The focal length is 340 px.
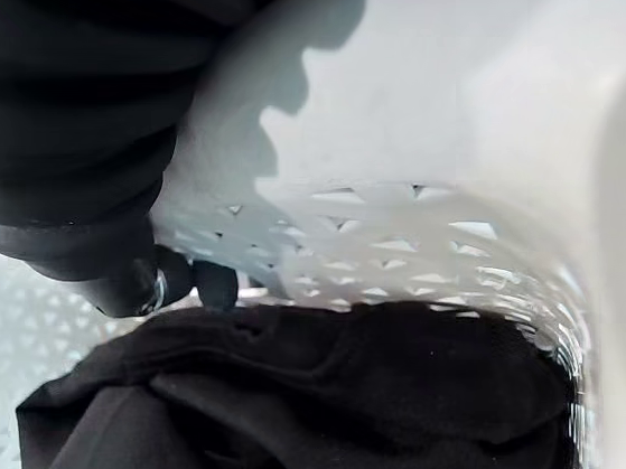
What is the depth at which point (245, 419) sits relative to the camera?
0.110 meters

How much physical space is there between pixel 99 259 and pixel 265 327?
6.7cm

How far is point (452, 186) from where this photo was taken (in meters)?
0.066

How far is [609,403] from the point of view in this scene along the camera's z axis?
8.1 centimetres

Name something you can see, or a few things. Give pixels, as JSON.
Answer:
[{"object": "black garment", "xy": [289, 414]}]

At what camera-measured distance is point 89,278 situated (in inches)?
3.05

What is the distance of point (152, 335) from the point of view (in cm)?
13.2

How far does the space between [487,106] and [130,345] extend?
14.6cm

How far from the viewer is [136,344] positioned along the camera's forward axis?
0.134m

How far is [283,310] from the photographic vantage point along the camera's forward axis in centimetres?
12.5

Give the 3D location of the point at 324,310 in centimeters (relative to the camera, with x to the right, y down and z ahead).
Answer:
(0.4, 2.8, 12.3)

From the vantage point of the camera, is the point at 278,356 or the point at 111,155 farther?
the point at 278,356

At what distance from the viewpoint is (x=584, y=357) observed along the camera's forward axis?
8.6 centimetres

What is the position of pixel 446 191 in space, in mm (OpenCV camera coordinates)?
(26, -8, 67)

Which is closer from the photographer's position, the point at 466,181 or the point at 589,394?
the point at 466,181

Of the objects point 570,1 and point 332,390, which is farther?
point 332,390

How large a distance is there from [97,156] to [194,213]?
34 mm

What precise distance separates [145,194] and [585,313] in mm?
101
